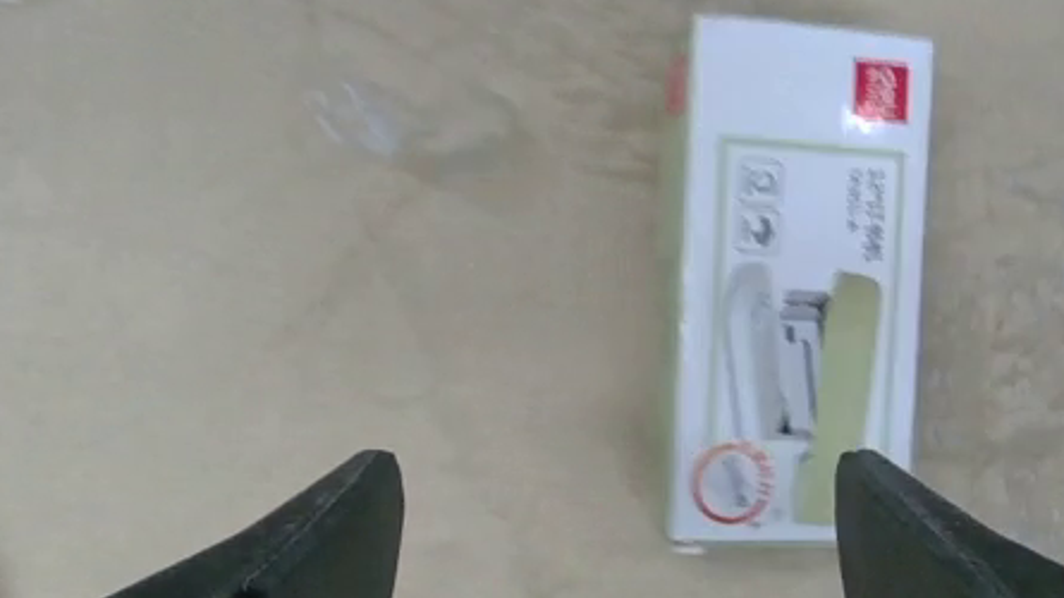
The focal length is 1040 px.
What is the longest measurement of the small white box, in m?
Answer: 0.108 m
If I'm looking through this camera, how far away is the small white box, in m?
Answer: 0.217 m
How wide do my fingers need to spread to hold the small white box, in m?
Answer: 0.054 m
